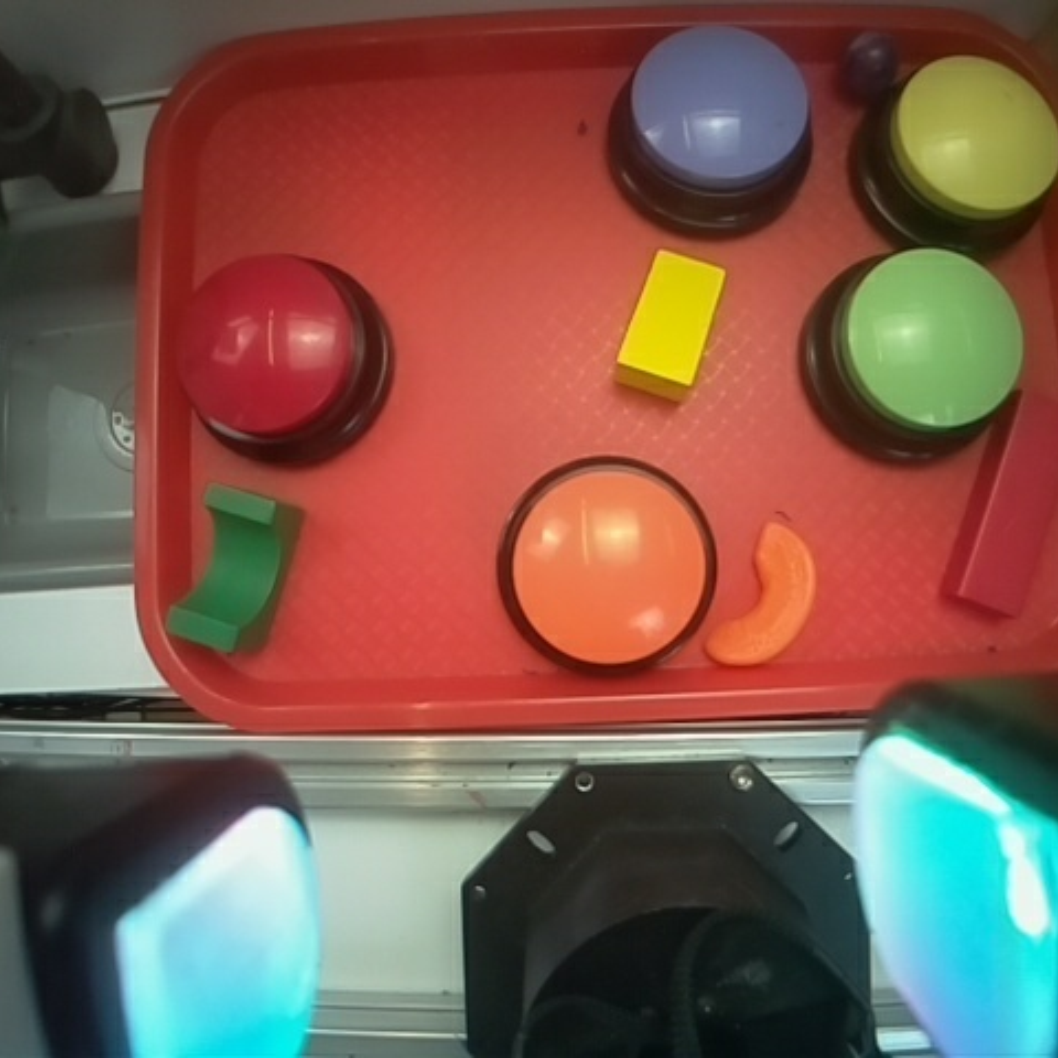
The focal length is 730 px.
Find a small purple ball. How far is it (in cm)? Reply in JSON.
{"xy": [873, 65], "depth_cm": 29.6}
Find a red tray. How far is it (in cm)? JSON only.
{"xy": [364, 197], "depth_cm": 31.0}
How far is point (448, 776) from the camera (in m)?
0.289
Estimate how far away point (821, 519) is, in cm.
30.0
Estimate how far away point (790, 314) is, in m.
0.306
